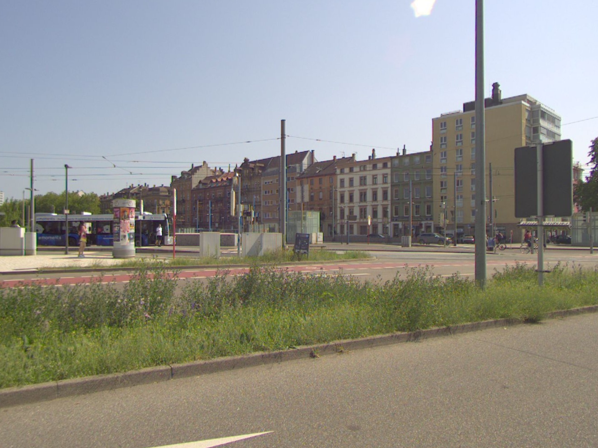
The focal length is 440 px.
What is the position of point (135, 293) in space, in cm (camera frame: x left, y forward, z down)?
(222, 581, 91)

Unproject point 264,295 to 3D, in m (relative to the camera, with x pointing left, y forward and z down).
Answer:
(0.57, 7.10, 1.11)

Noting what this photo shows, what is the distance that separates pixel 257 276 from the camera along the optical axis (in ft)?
22.6

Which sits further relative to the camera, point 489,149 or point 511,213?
point 489,149

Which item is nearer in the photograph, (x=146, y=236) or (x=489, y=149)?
(x=146, y=236)

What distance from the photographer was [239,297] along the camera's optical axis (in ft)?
22.2

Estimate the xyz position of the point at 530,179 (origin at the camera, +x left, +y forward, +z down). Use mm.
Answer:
(-5239, 10550, -984)

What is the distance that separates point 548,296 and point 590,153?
83539 mm

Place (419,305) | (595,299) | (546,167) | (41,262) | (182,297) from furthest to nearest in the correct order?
(41,262), (546,167), (595,299), (182,297), (419,305)

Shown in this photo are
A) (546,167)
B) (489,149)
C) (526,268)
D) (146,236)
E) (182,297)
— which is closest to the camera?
(182,297)

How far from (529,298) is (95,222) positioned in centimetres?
3617

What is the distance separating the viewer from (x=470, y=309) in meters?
6.91

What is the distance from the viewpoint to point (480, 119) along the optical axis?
29.5 ft

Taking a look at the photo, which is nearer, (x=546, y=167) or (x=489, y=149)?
(x=546, y=167)

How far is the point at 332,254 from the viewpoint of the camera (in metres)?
20.9

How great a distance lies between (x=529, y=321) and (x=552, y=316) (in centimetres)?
62

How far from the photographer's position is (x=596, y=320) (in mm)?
7530

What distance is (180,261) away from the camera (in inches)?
673

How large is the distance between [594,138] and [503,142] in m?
14.7

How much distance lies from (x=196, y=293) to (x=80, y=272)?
9139 mm

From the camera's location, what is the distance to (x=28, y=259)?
18.9 meters

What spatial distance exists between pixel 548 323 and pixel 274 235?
14456 millimetres

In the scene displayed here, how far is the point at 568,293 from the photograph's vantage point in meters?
8.32
